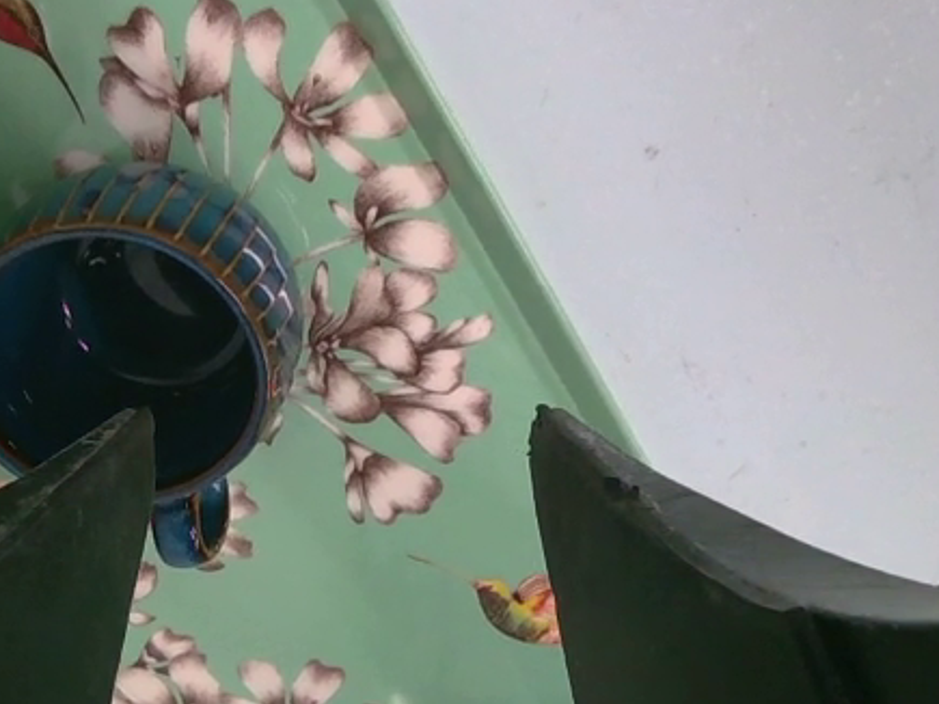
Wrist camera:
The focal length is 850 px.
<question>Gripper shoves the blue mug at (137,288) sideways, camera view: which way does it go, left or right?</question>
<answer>left</answer>
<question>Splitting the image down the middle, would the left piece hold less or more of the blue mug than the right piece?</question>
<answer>more</answer>
